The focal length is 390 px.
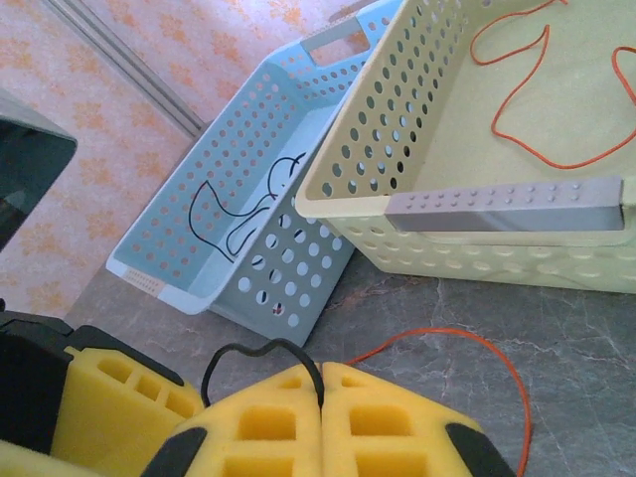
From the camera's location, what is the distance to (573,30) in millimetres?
278

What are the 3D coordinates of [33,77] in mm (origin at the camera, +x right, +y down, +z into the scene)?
(-451, -247, 601)

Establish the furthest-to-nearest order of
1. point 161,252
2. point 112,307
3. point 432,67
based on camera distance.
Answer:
point 112,307 > point 161,252 > point 432,67

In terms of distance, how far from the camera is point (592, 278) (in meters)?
0.160

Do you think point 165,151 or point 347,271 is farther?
point 165,151

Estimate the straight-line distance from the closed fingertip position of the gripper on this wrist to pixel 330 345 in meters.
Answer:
0.159

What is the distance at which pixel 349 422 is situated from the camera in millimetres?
66

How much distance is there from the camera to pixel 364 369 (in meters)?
0.223

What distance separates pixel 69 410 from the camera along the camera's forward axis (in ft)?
0.347

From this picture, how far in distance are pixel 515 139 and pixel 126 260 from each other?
13.18 inches

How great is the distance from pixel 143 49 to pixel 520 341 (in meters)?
0.733

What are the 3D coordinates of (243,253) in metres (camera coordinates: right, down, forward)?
(-0.043, 0.010, 0.212)

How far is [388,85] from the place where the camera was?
26.6cm

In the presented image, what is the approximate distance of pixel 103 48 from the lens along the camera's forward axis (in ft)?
2.147

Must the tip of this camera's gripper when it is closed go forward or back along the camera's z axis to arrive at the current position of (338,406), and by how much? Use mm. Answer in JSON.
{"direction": "back", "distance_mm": 24}

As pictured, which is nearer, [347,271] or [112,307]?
[347,271]

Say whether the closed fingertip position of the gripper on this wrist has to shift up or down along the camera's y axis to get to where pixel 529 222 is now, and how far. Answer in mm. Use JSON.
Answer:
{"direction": "up", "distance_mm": 39}

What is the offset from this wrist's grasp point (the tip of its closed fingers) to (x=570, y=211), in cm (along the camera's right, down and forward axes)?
(7.4, -4.2, 2.1)

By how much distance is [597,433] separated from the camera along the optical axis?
0.478 ft

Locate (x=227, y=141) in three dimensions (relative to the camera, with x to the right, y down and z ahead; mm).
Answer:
(-102, -101, 418)

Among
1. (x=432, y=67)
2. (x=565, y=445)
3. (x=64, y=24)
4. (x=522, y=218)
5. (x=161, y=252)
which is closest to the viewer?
(x=522, y=218)

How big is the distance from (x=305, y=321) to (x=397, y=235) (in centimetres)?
9.6

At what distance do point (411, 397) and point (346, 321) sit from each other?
7.17 inches

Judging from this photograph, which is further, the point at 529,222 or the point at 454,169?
the point at 454,169

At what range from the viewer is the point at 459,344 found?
198 millimetres

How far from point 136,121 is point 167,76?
0.101 metres
